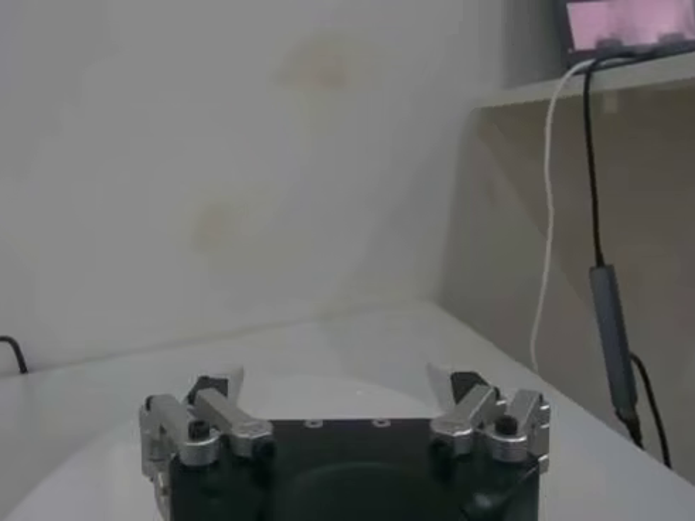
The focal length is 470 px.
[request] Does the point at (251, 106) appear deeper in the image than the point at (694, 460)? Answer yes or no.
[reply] No
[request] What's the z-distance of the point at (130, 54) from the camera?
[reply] 50.2cm
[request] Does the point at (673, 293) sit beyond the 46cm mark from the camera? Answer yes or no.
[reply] Yes
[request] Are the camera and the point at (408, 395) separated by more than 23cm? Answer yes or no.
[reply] Yes
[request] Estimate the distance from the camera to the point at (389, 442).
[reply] 15.4cm
